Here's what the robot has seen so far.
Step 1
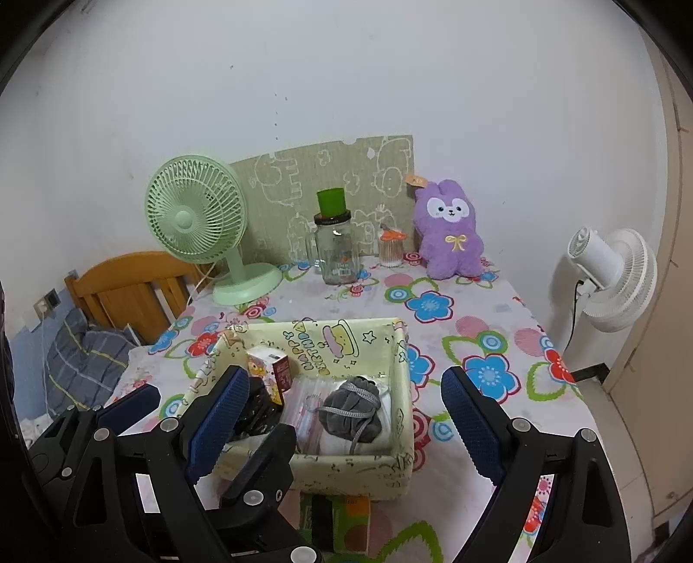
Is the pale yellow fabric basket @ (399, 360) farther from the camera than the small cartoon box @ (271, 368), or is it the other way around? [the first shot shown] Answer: small cartoon box
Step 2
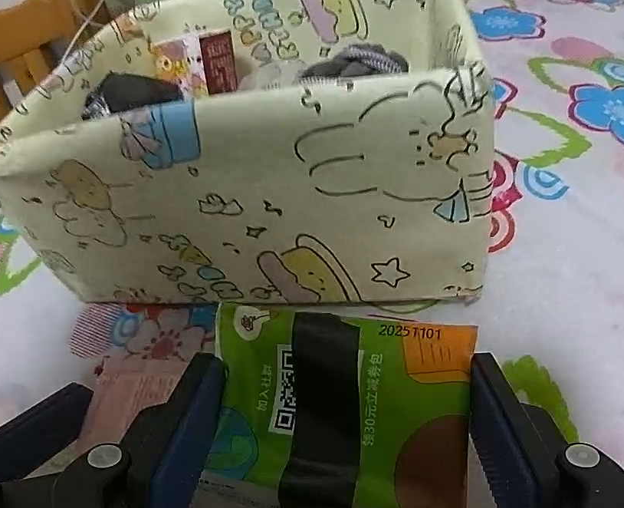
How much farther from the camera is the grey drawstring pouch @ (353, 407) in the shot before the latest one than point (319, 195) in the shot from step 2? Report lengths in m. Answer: 0.075
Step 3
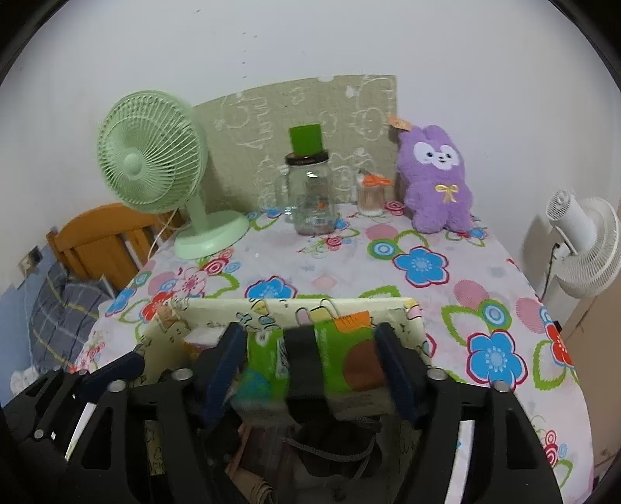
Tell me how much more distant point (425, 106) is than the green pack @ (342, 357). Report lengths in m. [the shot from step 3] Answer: 0.266
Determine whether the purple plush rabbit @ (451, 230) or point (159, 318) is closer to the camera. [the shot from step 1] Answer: purple plush rabbit @ (451, 230)
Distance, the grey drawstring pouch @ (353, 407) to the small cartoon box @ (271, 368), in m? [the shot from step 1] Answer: 0.090
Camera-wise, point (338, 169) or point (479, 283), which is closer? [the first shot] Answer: point (479, 283)
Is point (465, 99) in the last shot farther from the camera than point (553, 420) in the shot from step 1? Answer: Yes
